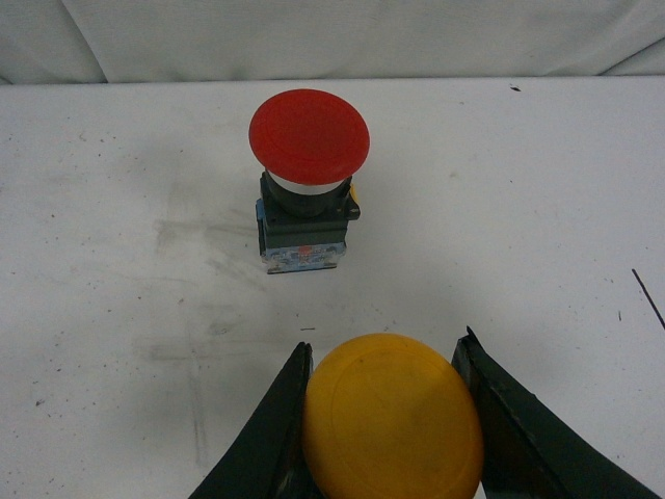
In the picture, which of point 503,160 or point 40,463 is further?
point 503,160

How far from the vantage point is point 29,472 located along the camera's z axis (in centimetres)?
14.1

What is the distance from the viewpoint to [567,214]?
0.227 m

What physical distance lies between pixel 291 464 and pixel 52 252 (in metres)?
0.160

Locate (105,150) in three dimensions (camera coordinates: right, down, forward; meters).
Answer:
(-0.114, -0.052, 0.205)

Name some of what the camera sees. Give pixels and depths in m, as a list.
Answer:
- yellow button (394, 420): 0.079 m

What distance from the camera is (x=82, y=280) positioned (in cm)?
17.4

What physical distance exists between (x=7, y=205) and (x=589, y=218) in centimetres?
29.2

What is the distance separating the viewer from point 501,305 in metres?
0.195

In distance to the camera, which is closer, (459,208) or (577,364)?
(577,364)

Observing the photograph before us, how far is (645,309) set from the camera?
20.5 cm

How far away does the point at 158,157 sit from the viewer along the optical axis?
0.681 ft

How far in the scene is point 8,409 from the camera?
0.488ft

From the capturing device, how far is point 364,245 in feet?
0.656

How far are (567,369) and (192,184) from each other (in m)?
0.196

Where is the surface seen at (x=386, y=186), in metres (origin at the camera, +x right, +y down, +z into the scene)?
(0.028, -0.036, 0.218)

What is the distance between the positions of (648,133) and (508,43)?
0.116 m

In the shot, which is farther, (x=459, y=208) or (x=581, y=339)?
(x=459, y=208)
